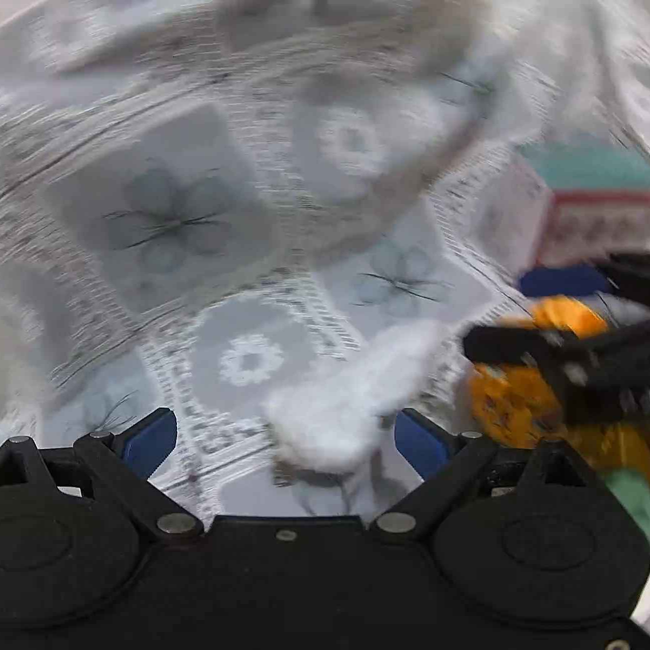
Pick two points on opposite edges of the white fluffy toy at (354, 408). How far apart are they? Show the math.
True size: about 8.7 cm
Opposite edges: (276, 451), (428, 368)
Size in pixels = sqrt((428 - 276)^2 + (451 - 368)^2) = 173 px
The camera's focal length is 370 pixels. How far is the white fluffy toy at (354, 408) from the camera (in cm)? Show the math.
Distance from the camera = focal length * true size / size in pixels = 370 * 8.7 / 173 = 18.6 cm
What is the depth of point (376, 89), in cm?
20.0
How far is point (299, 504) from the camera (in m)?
0.190
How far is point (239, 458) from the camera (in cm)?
21.2
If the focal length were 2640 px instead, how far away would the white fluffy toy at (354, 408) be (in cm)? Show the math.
Distance from the camera = focal length * true size / size in pixels = 2640 * 8.7 / 173 = 132.8 cm
